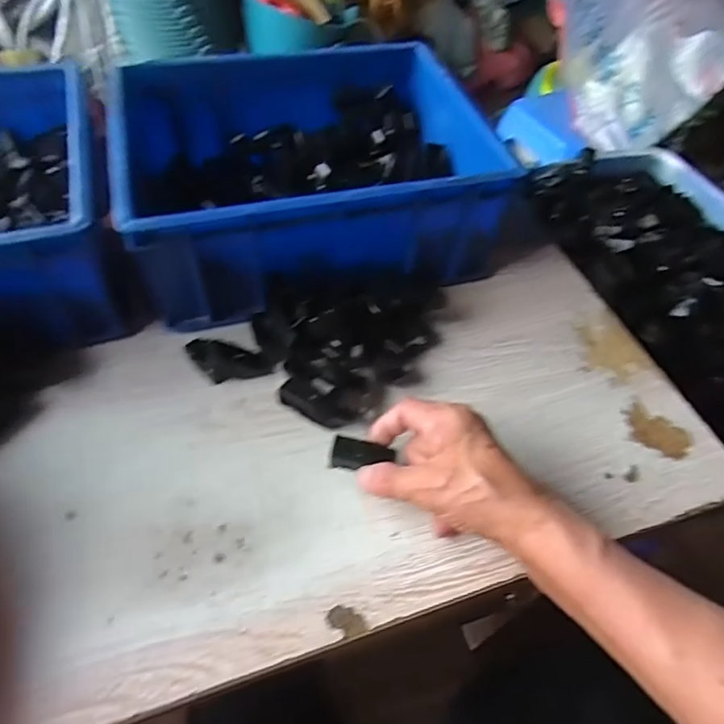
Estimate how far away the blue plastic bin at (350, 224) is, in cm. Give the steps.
Edge pixels: (110, 206), (520, 167)
True size: about 41.6 cm
Apparent size = sqrt((520 - 110)^2 + (206 - 167)^2) = 412 px
Focal length: about 530 px
Depth = focal length * true size / apparent size = 530 * 41.6 / 412 = 53.5 cm
